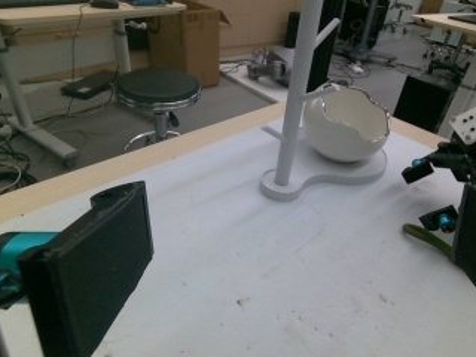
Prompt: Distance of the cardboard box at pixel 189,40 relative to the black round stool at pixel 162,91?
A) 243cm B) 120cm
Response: B) 120cm

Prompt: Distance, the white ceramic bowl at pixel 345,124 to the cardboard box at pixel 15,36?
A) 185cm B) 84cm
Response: A) 185cm

